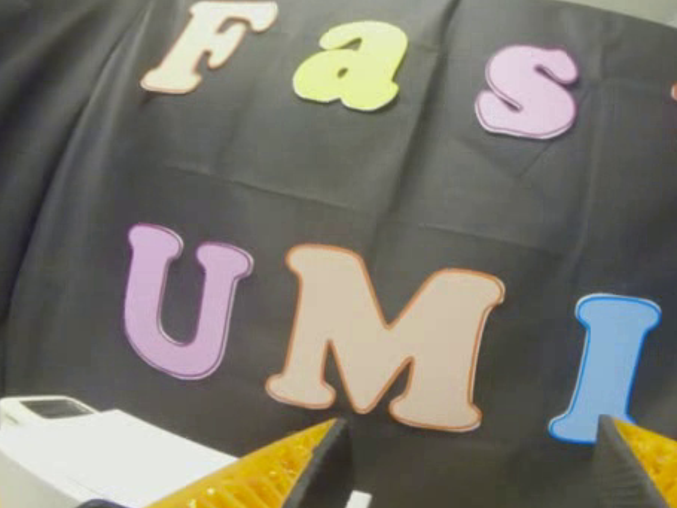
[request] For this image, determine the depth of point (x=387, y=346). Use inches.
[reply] roughly 30.3 inches
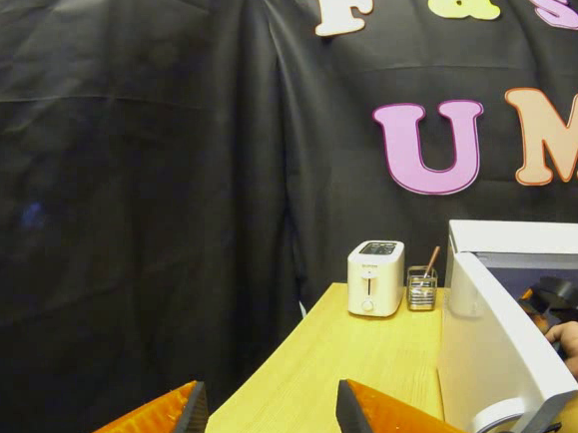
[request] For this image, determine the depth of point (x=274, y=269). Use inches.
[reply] roughly 35.3 inches
